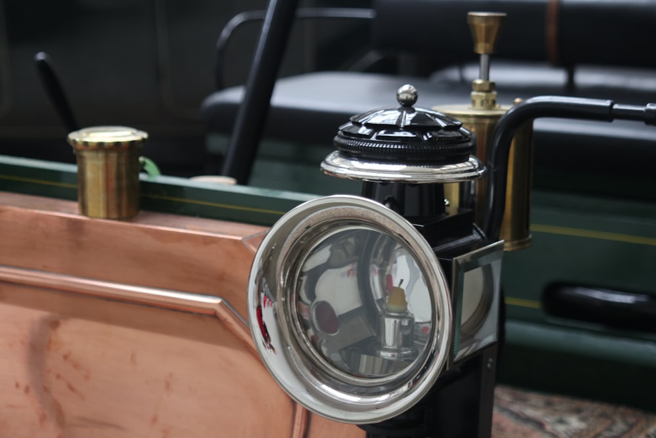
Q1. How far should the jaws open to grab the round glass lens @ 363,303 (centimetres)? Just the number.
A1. 11.3

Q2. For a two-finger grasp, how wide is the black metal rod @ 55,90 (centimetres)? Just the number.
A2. 2.1

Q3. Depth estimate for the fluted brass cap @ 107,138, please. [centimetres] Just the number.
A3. 103.8

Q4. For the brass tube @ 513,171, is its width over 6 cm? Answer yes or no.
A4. yes

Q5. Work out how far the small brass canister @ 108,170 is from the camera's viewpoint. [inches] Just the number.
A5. 40.6

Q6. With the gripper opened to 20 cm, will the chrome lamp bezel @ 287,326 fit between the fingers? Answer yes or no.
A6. yes

